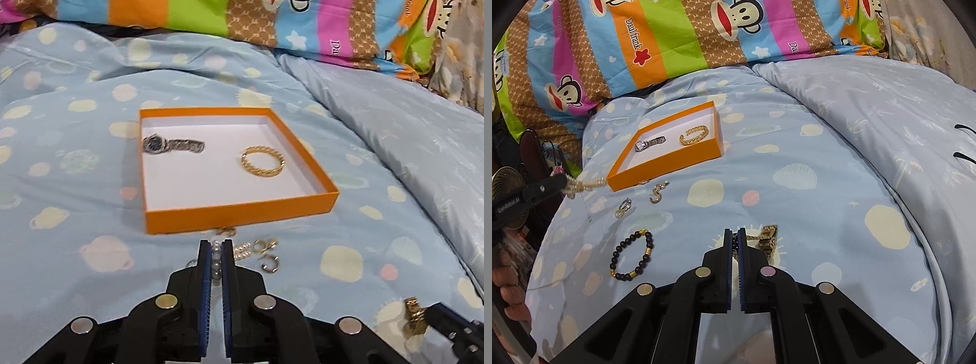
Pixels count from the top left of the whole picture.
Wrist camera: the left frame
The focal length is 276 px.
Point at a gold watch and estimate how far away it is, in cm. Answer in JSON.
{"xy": [414, 315], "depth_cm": 19.5}
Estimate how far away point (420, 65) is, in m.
0.81
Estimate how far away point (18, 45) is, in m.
0.46
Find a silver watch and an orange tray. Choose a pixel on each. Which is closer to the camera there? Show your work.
Silver watch: pixel (172, 145), depth ≈ 35.8 cm
Orange tray: pixel (237, 214), depth ≈ 25.9 cm
Comparison: 25.9 < 35.8
Closer: orange tray
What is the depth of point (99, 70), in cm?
53.5
